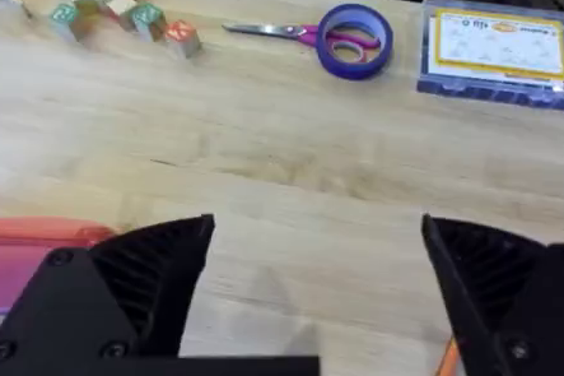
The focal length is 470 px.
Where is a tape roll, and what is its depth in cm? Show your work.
Pixel: (352, 15)
Edge pixels: (317, 36), (391, 47)
Apparent size = sqrt((391 - 317)^2 + (47 - 36)^2) = 75 px
Physical size ≈ 9.4 cm
Distance from the camera = focal length * physical size / apparent size = 470 * 9.4 / 75 = 58.9 cm
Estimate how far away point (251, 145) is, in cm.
55.0
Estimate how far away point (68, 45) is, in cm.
61.6
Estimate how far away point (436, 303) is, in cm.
47.1
